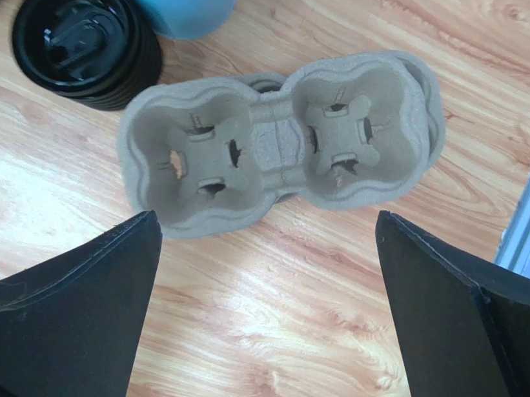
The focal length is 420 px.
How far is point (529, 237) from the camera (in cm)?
44.2
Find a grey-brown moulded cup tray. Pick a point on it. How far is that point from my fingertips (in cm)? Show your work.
Where the fingertips would meet: pixel (268, 221), depth ≈ 14.9 cm
Grey-brown moulded cup tray: pixel (328, 133), depth ≈ 33.2 cm
Forward = object depth − fingertip depth = 33.2 − 14.9 = 18.3 cm
Right of the fingertips ≈ 4.7 cm
Down from the fingertips ≈ -4.9 cm
Straight-line distance = √(forward² + right² + down²) = √(18.3² + 4.7² + (-4.9)²) = 19.5 cm
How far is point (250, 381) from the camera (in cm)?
39.4
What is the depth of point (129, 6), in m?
0.299
